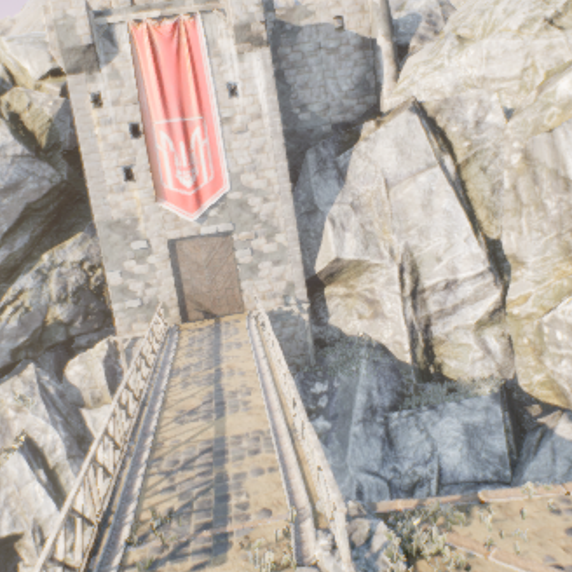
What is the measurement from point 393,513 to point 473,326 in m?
15.5

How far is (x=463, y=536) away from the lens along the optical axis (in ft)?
30.2

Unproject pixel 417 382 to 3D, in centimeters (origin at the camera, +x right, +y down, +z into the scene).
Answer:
(558, 404, 2427)

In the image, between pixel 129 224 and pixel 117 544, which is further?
pixel 129 224

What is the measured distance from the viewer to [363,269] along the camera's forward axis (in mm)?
26210

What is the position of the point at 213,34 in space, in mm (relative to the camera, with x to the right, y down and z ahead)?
(-3239, -11257, 24062)

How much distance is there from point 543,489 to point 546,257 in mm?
14462

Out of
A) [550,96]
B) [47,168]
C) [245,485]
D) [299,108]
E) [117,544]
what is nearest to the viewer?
[117,544]

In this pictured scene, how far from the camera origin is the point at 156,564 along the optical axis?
9.50 metres

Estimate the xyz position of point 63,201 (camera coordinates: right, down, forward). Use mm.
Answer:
(-10762, -4158, 26455)

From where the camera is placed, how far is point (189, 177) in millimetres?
24755

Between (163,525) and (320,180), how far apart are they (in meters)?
20.1

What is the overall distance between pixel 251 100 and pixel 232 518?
19159mm

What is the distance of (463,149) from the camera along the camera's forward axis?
25.8 m

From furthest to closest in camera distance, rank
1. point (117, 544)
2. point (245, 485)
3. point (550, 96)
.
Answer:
point (550, 96) > point (245, 485) > point (117, 544)

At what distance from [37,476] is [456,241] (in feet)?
67.2

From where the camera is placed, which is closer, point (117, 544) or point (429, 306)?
point (117, 544)

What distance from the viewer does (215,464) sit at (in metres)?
12.5

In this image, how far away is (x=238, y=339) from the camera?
872 inches

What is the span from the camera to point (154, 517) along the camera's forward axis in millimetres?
10705

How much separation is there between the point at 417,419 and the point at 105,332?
50.3 feet

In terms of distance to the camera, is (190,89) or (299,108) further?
(299,108)

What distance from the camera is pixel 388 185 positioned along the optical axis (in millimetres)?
26399
